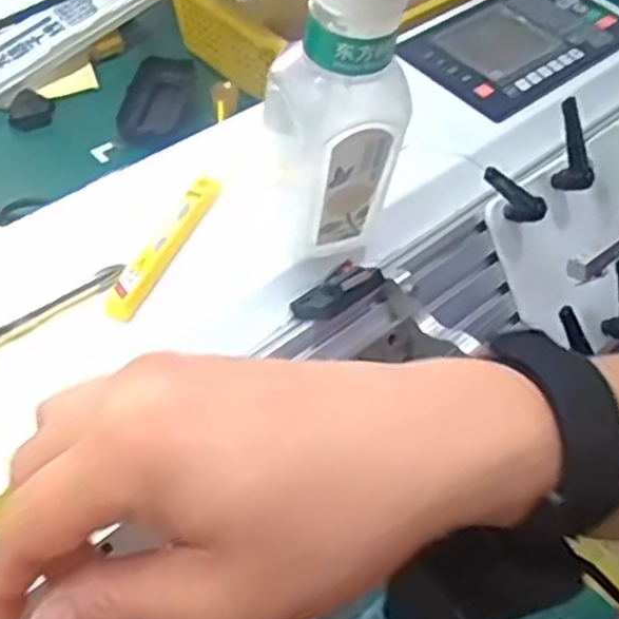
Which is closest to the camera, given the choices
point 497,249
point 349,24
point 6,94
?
point 349,24

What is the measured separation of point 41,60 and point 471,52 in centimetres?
38.4

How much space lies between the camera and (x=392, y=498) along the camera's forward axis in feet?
0.755

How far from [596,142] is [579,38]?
120 millimetres

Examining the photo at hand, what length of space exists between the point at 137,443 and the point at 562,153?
34.3 cm

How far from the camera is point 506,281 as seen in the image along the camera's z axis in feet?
1.582

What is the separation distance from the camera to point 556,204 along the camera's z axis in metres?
0.502

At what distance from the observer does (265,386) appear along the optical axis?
24.3cm

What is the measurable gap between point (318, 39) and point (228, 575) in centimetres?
22.2

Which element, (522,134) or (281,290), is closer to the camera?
(281,290)

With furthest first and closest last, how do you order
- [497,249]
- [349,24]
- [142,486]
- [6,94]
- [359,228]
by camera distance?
[6,94] > [497,249] > [359,228] > [349,24] > [142,486]

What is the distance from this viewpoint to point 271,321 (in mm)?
426

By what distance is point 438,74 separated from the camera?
52.5 cm

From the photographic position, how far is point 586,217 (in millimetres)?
514

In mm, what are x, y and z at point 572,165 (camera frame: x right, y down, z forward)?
(151, -84, 474)

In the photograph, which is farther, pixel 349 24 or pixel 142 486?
pixel 349 24

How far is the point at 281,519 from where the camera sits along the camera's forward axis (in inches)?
8.63

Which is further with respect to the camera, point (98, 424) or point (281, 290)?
point (281, 290)

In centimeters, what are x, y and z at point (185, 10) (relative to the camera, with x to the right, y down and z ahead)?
(-11.4, -27.6, 72.4)

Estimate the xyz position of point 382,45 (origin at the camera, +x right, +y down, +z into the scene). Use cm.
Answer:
(3.1, -11.1, 33.6)

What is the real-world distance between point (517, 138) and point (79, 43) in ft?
1.408

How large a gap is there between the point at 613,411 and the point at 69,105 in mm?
592

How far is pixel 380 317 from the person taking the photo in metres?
0.435
